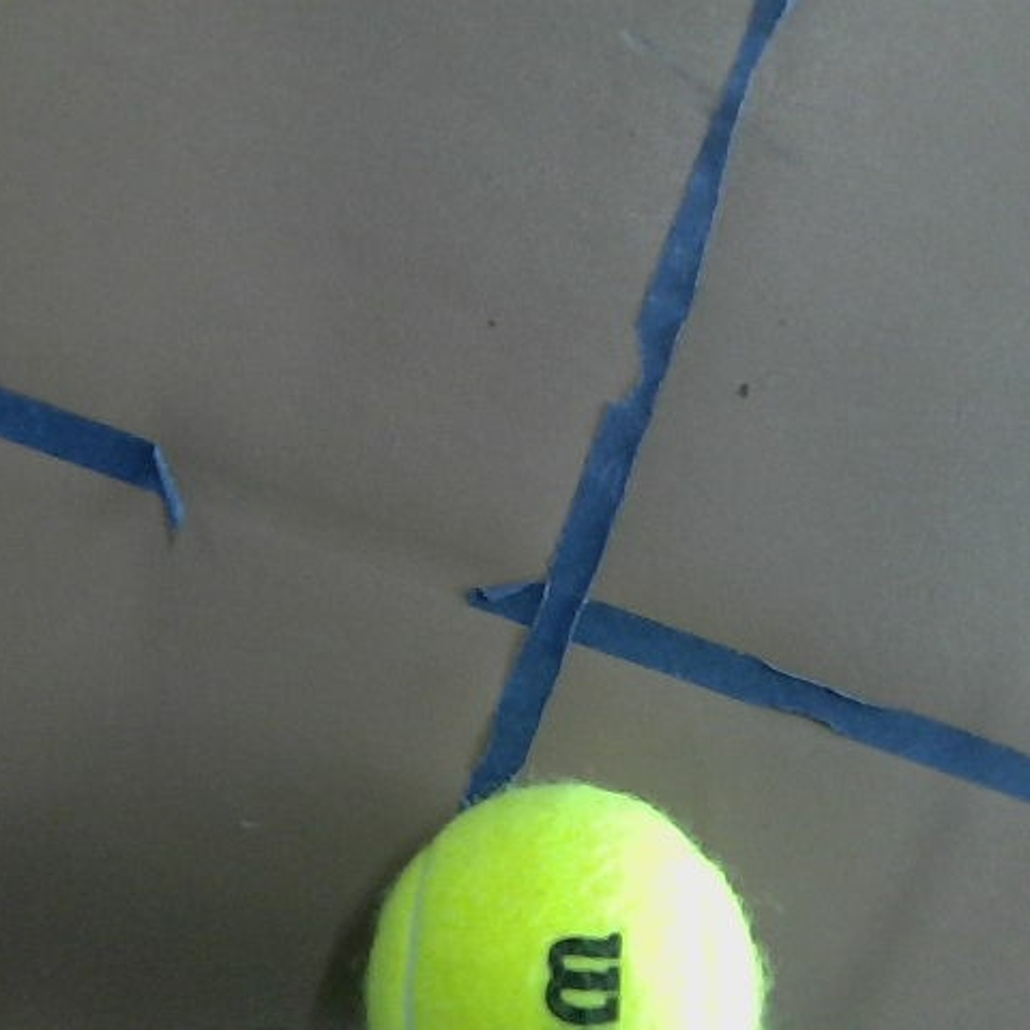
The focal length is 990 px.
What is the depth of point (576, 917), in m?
0.154
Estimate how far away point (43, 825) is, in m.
0.208
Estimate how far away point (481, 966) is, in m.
0.154
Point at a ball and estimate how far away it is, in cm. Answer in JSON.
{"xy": [558, 910], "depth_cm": 15.5}
